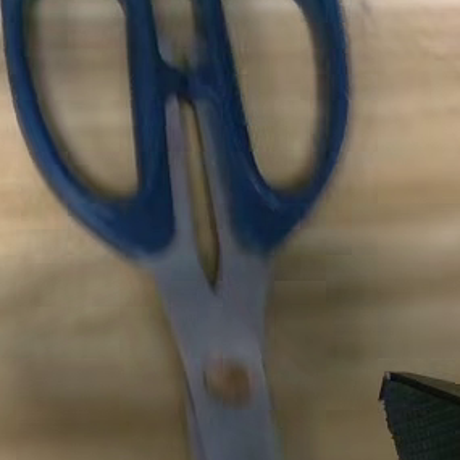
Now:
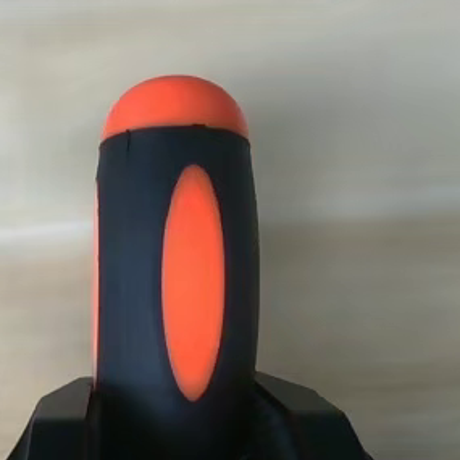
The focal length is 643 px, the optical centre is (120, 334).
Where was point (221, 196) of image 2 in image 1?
moved
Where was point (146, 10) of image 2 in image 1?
out of view
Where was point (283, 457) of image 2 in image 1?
on the gripper
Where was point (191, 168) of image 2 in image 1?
moved
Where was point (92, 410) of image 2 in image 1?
on the gripper
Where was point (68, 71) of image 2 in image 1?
out of view
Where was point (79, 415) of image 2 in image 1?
on the gripper
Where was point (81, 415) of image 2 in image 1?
on the gripper
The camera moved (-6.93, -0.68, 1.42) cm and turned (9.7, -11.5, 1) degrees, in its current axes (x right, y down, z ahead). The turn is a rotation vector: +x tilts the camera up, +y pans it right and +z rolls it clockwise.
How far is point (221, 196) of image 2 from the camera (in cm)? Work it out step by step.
In image 1: it moved, so can't triangulate
Depth ≈ 8.6 cm
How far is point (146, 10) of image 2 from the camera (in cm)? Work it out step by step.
In image 1: out of view, so can't triangulate
Depth ≈ 19.3 cm
